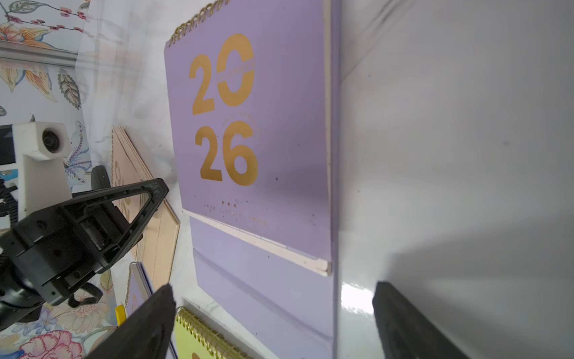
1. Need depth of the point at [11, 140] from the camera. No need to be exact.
17 cm.
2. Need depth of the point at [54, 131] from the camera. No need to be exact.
19 cm.
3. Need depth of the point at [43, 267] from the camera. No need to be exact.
16 cm.
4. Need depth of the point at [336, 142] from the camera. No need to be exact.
11 cm.
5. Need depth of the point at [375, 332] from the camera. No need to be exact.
11 cm.
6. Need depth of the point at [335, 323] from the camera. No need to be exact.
13 cm.
